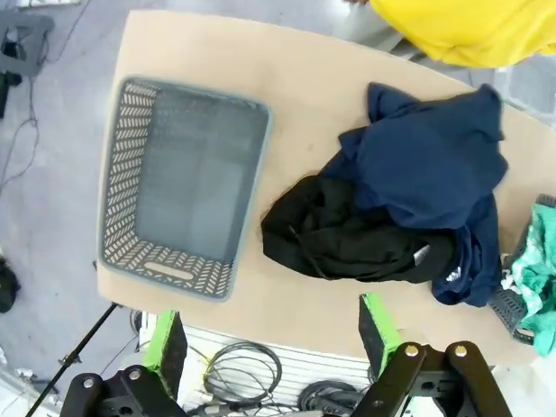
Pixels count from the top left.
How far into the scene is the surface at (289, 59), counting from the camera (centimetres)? roughly 50 centimetres
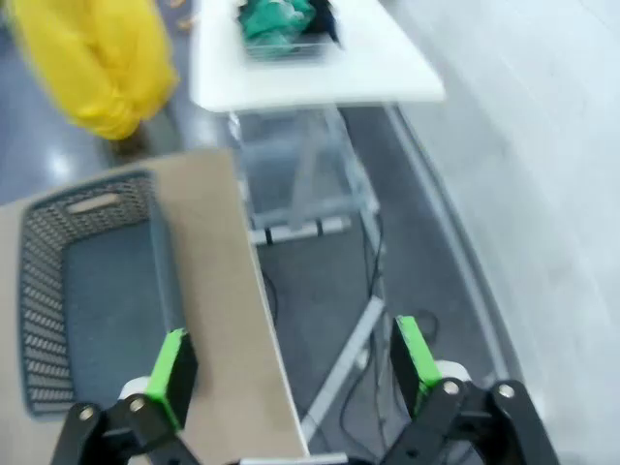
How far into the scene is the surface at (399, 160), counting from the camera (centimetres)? roughly 177 centimetres
